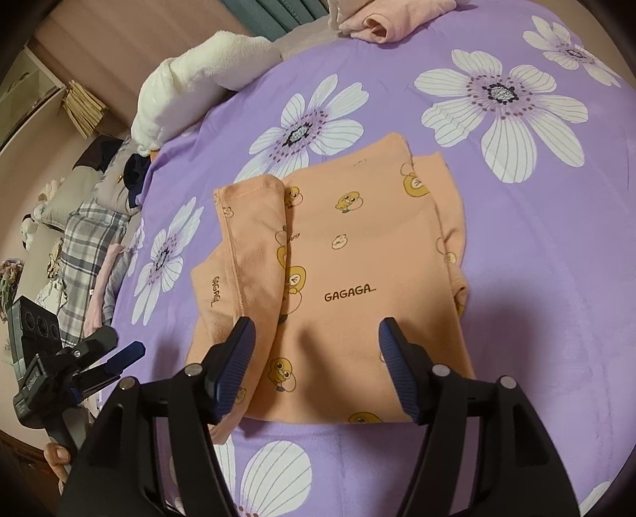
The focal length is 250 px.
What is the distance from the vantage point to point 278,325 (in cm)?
17.8

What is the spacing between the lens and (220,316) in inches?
6.16

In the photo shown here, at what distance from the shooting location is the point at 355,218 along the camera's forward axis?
0.187 metres

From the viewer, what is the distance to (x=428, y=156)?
0.180 m

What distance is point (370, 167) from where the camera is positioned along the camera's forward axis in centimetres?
20.7

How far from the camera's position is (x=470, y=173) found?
0.159 metres

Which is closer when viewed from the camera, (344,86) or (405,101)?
(405,101)

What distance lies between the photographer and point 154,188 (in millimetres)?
534

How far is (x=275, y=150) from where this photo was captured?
1.141 feet

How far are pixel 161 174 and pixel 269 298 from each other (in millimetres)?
601

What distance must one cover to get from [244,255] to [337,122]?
0.234 m

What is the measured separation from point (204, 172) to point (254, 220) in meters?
0.368

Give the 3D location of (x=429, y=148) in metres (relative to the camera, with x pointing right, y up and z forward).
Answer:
(0.103, 0.103, 0.193)

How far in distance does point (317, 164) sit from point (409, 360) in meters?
0.225

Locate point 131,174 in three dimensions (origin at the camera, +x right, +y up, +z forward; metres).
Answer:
(-0.637, 0.288, 0.609)

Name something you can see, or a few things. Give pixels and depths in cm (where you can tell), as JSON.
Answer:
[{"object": "purple flowered bedsheet", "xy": [536, 278]}, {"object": "white plush blanket", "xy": [190, 80], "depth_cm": 36.9}]

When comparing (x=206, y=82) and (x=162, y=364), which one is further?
(x=206, y=82)

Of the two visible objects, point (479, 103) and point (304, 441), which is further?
point (479, 103)
